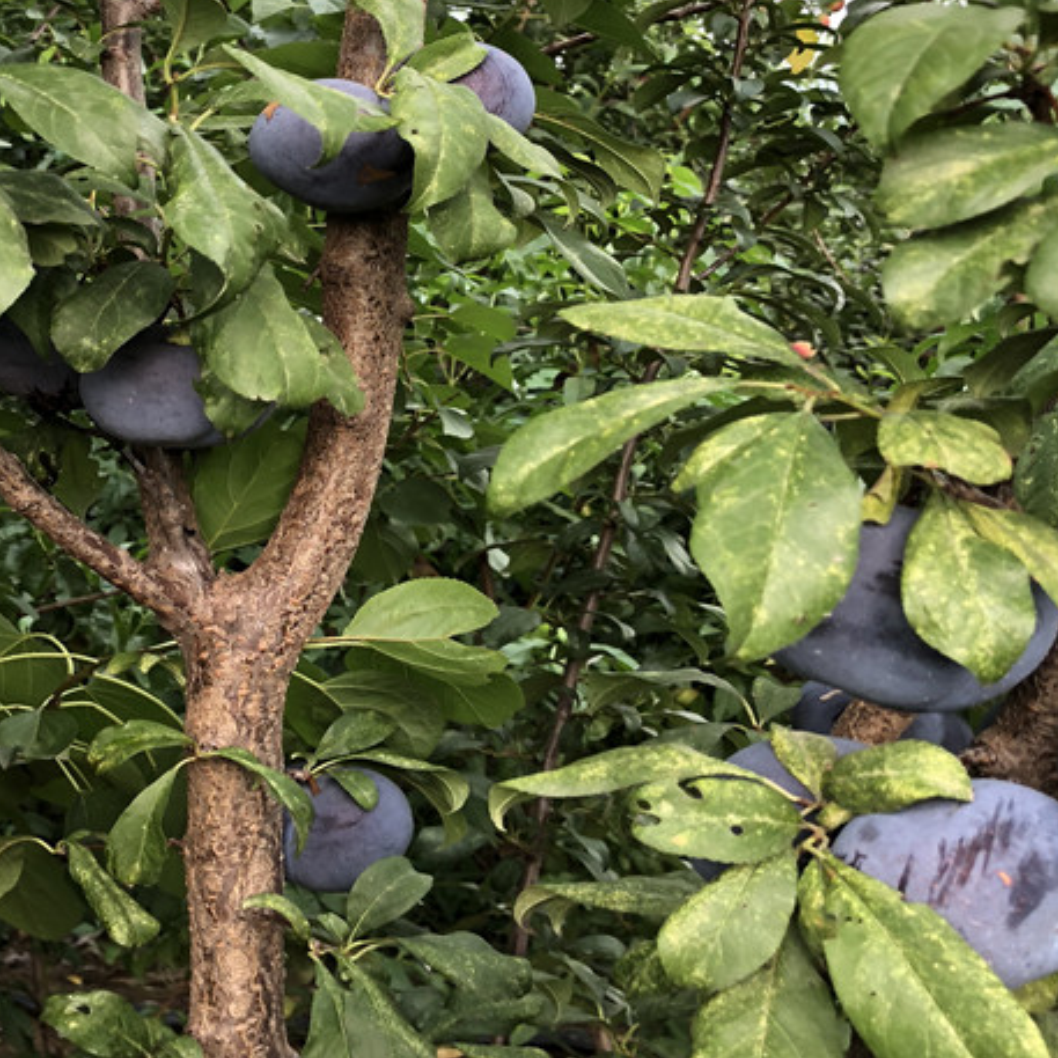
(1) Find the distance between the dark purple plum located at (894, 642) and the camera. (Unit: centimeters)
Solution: 59.2 cm
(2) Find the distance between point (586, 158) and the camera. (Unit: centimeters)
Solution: 85.6 cm
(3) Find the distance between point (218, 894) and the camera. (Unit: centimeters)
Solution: 74.9 cm
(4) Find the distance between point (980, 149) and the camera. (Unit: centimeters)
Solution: 56.0 cm
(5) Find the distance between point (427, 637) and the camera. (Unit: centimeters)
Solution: 77.7 cm
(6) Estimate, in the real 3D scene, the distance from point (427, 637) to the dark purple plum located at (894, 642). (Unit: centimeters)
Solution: 21.6 cm
